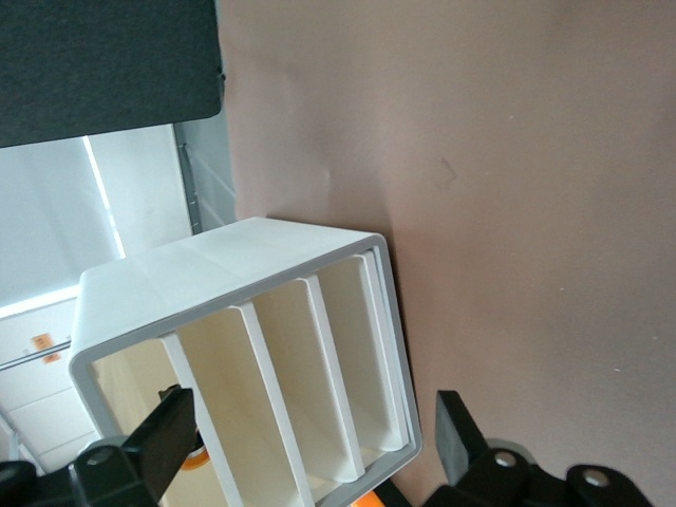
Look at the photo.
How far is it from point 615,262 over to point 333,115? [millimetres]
roughly 313 millimeters
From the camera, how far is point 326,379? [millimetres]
It's roughly 430 millimeters from the lens.
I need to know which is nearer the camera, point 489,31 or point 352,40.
That's point 489,31.
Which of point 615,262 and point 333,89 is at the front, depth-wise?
Point 615,262 sits closer.
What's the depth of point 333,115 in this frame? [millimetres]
I'd say 448 millimeters.
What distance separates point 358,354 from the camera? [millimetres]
510 millimeters from the camera.
